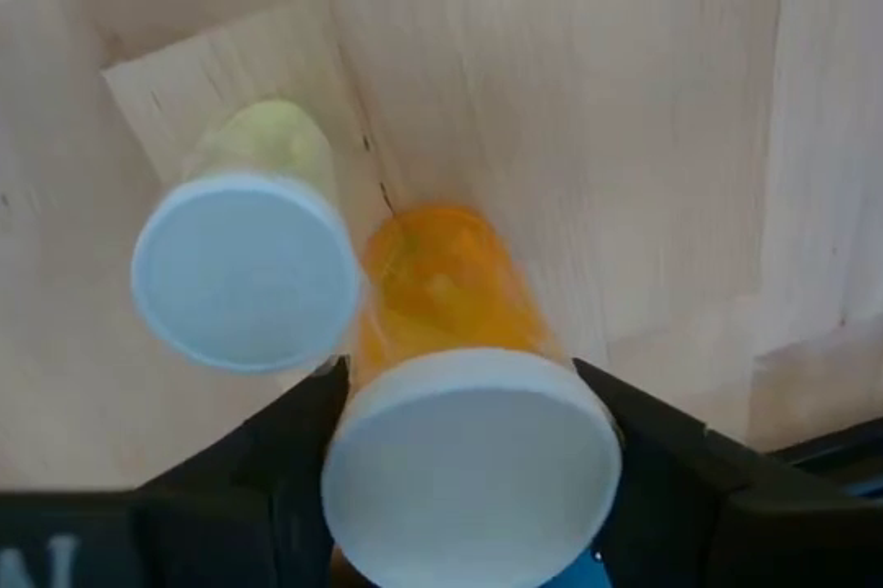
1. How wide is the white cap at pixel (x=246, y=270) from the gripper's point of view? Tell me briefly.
About 25 mm, judging by the image.
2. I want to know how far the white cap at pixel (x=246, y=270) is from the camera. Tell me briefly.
61 mm from the camera.
